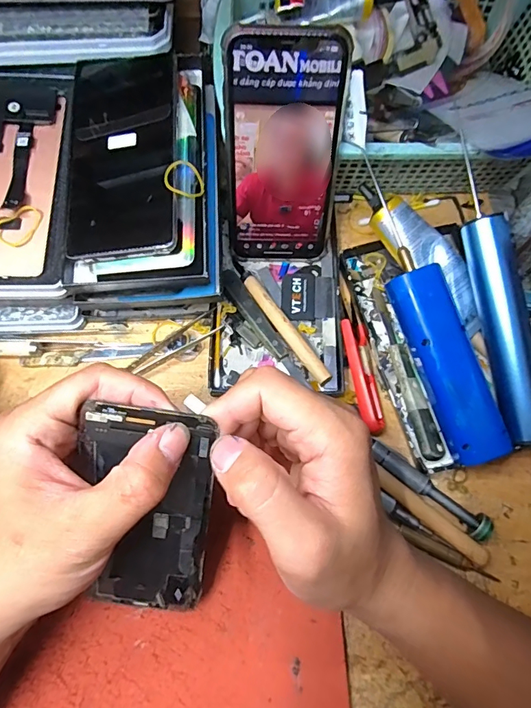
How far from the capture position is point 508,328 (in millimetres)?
293

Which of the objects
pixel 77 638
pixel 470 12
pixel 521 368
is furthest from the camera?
pixel 470 12

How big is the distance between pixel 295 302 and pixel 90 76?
0.233 metres

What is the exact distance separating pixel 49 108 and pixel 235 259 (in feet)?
0.589

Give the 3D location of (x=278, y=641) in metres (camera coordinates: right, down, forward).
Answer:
(0.008, 0.176, 0.265)

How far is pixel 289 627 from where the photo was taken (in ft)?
0.878

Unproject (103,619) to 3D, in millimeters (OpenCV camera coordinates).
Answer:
(-100, 164, 267)

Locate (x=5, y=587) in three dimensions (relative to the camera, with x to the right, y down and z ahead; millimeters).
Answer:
(-106, 95, 177)

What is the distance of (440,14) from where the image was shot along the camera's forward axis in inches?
13.71

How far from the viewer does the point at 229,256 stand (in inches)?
13.89

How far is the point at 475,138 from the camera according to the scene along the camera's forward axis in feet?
0.990

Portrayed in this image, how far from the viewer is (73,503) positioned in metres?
0.182

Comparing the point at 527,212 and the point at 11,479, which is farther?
the point at 527,212

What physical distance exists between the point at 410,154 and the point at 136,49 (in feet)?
0.706

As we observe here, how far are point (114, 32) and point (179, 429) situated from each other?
0.300 meters

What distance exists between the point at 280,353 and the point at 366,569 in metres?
0.160

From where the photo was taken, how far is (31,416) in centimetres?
19.0

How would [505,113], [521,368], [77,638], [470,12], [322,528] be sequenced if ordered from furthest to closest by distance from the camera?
[470,12]
[505,113]
[521,368]
[77,638]
[322,528]

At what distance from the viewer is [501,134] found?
0.301 meters

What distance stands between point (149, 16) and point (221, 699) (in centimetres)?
45.8

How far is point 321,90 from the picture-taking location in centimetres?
26.9

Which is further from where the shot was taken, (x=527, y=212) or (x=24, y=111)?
(x=24, y=111)

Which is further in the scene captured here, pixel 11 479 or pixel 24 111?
pixel 24 111
